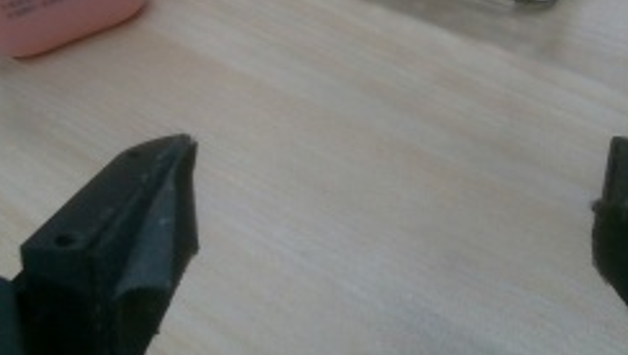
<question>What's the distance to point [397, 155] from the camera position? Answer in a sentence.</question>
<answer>The depth is 17.6 centimeters.</answer>
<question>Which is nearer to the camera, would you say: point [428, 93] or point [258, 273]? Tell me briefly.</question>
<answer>Point [258, 273], by the look of it.</answer>
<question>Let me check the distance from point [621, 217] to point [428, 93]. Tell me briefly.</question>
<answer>Close to 10.6 centimeters.</answer>
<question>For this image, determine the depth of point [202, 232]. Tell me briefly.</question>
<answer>About 17.1 centimeters from the camera.</answer>
